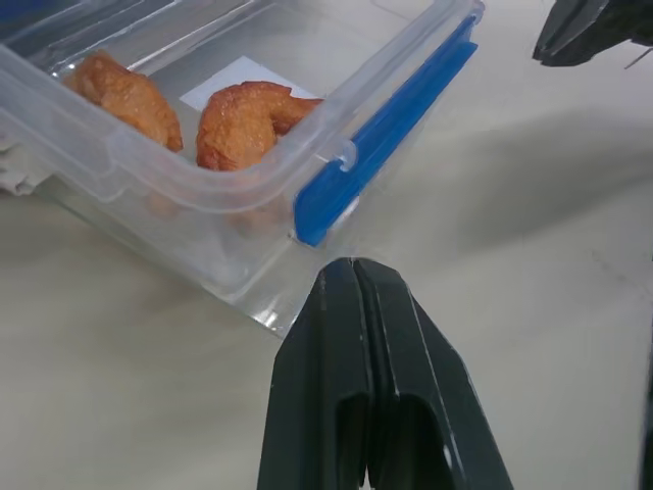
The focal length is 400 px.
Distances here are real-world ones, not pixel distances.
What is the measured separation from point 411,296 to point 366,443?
0.03 metres

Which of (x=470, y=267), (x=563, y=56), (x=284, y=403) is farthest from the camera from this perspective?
(x=470, y=267)

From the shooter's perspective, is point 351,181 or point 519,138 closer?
point 351,181

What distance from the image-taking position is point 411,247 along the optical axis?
0.21 m

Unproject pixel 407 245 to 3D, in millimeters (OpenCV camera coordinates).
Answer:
(42, -1, 212)

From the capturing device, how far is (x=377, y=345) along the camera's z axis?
6.3 centimetres

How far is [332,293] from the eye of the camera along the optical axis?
7.3cm

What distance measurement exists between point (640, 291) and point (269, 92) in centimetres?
22.4

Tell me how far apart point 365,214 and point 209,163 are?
0.09 metres

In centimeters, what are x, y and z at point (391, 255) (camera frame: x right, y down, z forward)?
(3.3, 0.5, 20.7)

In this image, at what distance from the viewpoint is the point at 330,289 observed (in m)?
0.07

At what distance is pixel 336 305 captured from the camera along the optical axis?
70mm

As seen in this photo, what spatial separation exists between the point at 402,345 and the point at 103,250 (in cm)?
16.0

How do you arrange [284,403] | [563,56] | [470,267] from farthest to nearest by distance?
[470,267], [563,56], [284,403]

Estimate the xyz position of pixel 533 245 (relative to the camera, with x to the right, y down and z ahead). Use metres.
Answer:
(0.116, -0.001, 0.224)

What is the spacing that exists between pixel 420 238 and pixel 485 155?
0.279ft

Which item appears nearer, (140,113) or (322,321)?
(322,321)

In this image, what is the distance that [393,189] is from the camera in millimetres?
230

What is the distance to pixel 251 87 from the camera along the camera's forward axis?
0.594 feet

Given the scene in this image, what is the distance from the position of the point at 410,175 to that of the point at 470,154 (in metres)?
0.05

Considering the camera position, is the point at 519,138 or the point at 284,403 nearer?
the point at 284,403

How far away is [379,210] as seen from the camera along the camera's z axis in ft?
0.72

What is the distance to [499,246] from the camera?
0.725ft
